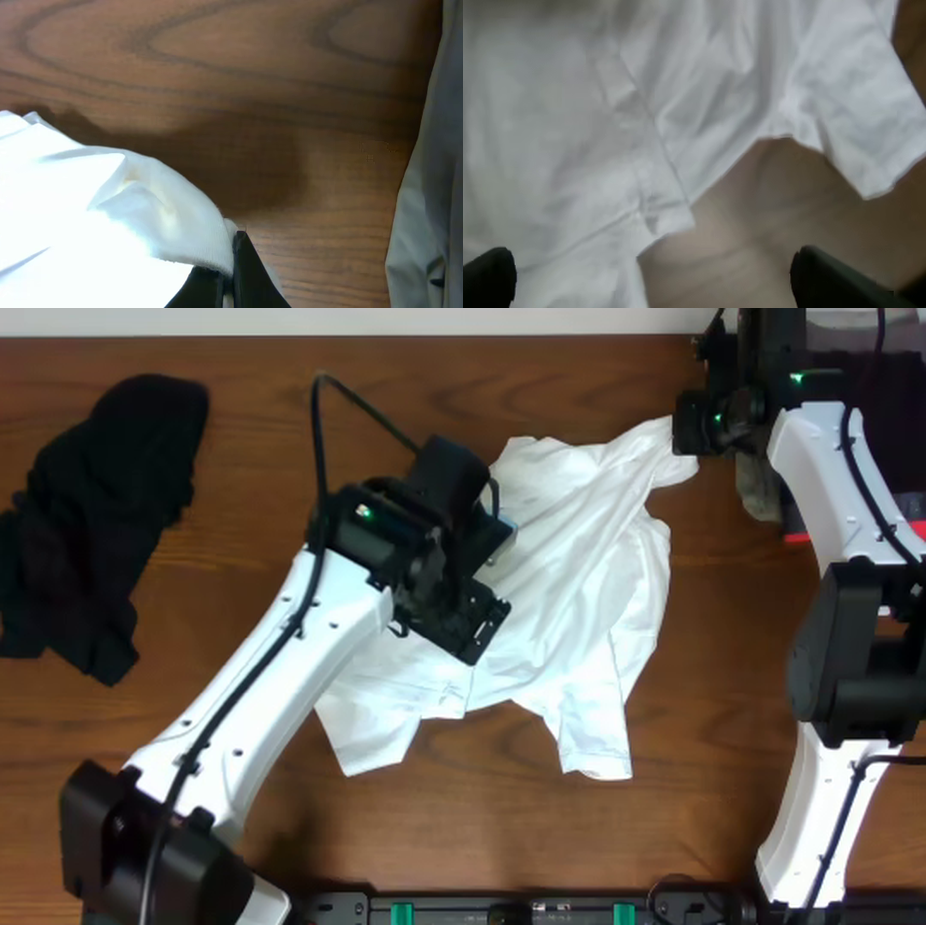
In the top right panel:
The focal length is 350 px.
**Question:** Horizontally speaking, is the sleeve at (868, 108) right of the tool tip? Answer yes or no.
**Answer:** Yes.

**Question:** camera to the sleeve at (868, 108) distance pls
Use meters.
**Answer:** Approx. 0.266 meters.

